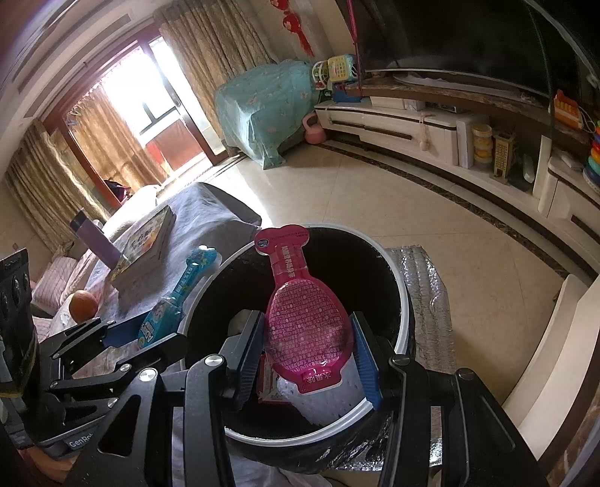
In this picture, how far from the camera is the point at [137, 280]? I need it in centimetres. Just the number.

35.0

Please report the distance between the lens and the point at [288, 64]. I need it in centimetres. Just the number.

139.6

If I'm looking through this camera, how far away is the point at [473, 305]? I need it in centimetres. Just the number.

52.4

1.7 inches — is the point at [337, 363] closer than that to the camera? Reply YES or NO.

NO.

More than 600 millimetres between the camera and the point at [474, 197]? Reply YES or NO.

YES.

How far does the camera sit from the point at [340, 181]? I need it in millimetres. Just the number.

1162

